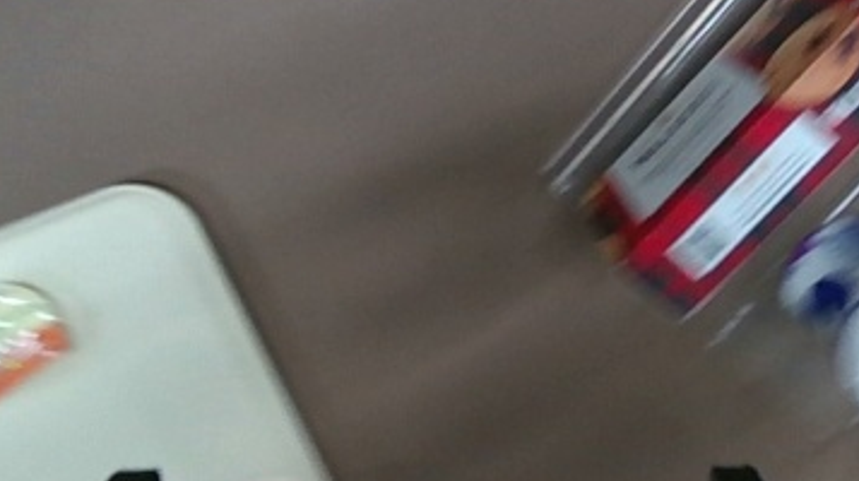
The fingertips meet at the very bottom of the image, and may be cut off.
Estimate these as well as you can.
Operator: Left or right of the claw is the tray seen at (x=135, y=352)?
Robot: left
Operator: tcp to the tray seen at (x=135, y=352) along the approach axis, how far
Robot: 31.3 centimetres
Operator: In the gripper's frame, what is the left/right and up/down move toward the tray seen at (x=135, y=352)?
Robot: left 18.2 centimetres and down 8.8 centimetres
